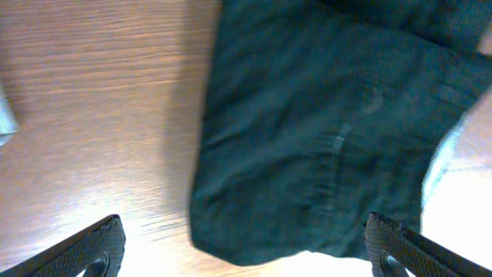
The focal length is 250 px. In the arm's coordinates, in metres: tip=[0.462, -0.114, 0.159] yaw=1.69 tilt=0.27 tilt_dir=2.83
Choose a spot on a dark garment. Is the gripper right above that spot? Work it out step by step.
Dark garment: pixel (347, 80)
Going straight down, the gripper lands at: (228, 141)
Error right in the picture ≈ 0.115 m
Error up in the picture ≈ 0.058 m
Picture right, in the arm's axes = (cos(yaw), sin(yaw)) = (cos(1.69), sin(1.69)) = (-0.119, 0.993)
Picture up, in the arm's axes = (-sin(yaw), cos(yaw)) = (-0.993, -0.119)
Move = error right * picture right + error up * picture up = 0.115 * (-0.119, 0.993) + 0.058 * (-0.993, -0.119) = (-0.071, 0.107) m
New position = tip + move = (0.462, -0.114) + (-0.071, 0.107) = (0.391, -0.007) m
Length of the move = sqrt((-0.071)^2 + 0.107^2) = 0.128 m
Lined up (within 0.02 m)? 0.128 >= 0.02, so no
